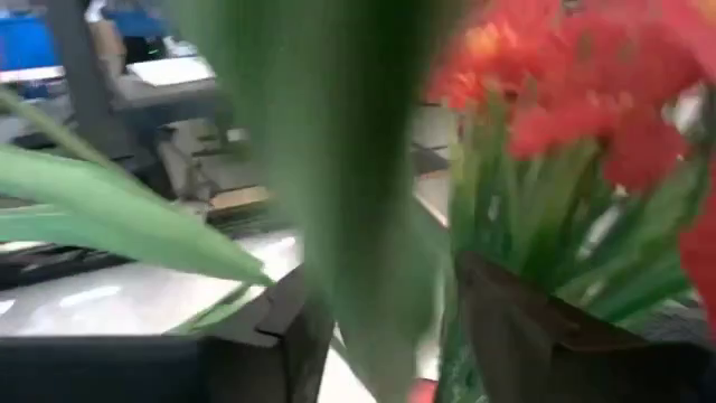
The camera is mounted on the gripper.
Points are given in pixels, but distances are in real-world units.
Operator: Estimate the distance that separates pixel [105, 340] and pixel [243, 277]. A rough figure will do.
Robot: about 80 mm
Operator: Depth of pixel [243, 277] from the viewer? A rough figure will do.
Robot: about 113 mm
Operator: Next: pixel [518, 346] or pixel [205, 214], which is closer to the camera?
Robot: pixel [518, 346]
Operator: How far is pixel [497, 214] from me, looking through this camera? A rough figure will do.
Robot: about 107 mm
Operator: How far does the camera sit from pixel [105, 340]? A rough figure will do.
Robot: about 35 mm
